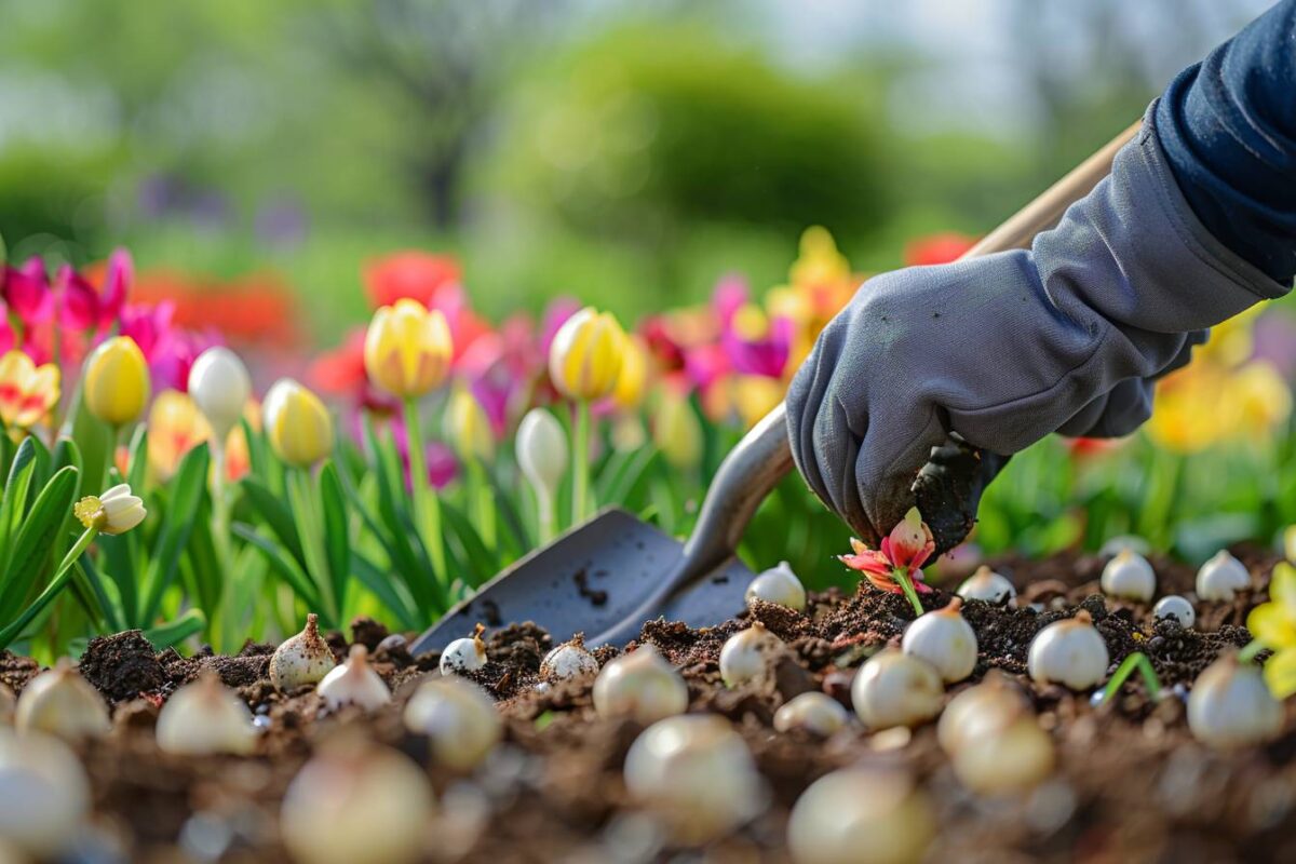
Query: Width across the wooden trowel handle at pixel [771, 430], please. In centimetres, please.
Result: Around 2.9 cm
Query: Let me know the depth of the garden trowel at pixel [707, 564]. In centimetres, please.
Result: Around 94.6 cm
